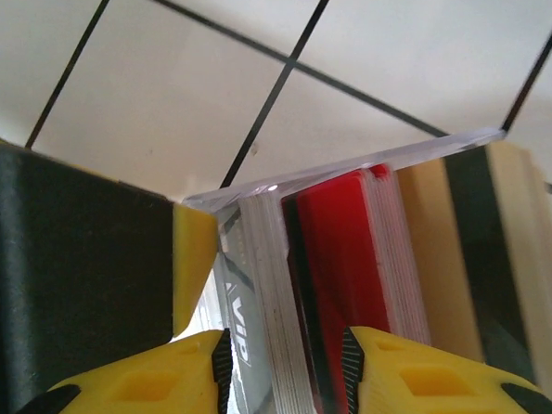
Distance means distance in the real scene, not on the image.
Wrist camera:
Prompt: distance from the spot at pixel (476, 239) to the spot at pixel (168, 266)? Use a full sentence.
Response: As the crow flies, the spot at pixel (476, 239) to the spot at pixel (168, 266) is 3.2 inches.

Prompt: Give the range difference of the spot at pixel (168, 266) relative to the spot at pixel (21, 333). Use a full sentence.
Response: The depth of the spot at pixel (168, 266) exceeds that of the spot at pixel (21, 333) by 0.8 inches.

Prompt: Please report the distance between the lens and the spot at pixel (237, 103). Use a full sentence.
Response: The camera is separated from the spot at pixel (237, 103) by 6.9 inches.

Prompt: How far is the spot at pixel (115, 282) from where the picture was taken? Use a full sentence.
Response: The spot at pixel (115, 282) sits 3.2 inches from the camera.

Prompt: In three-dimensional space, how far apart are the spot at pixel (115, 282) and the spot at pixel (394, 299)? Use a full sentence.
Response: Between the spot at pixel (115, 282) and the spot at pixel (394, 299), the distance is 2.8 inches.

